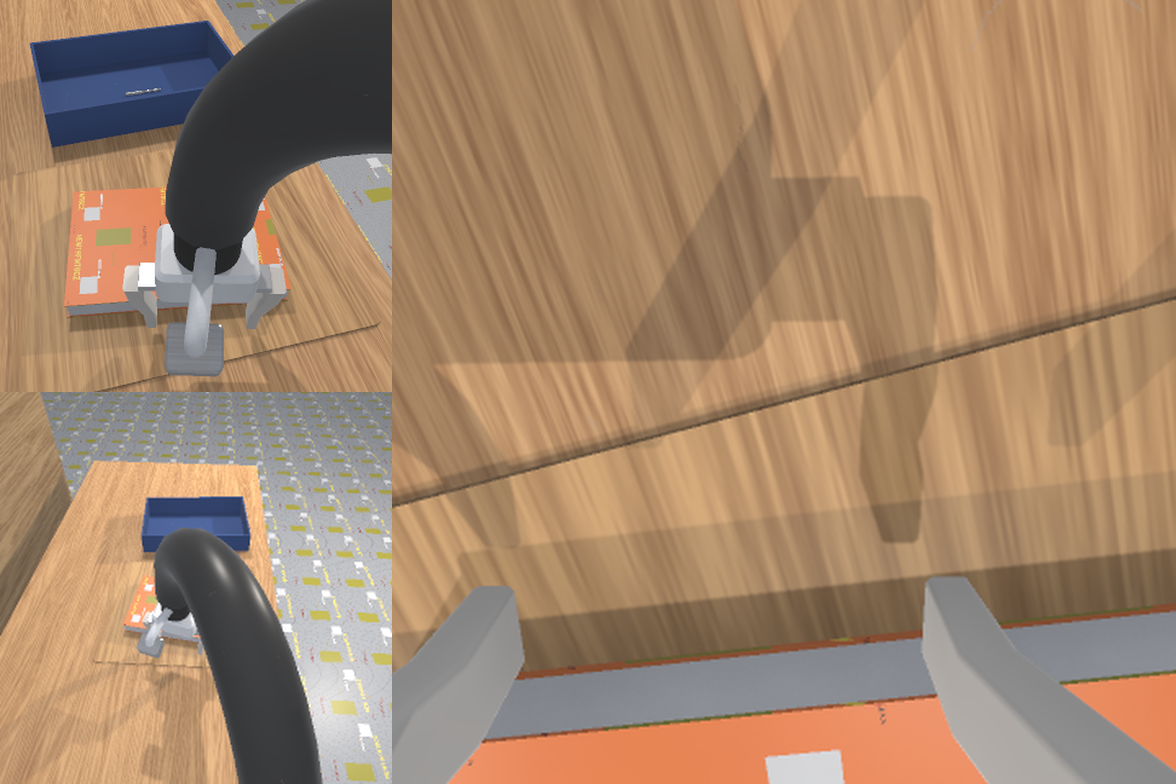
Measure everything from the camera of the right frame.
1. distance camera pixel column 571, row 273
13.0 centimeters.
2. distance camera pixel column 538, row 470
14.1 centimeters.
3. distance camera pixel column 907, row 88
12.1 centimeters.
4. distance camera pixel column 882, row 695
14.1 centimeters.
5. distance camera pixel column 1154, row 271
13.3 centimeters.
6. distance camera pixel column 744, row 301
13.2 centimeters.
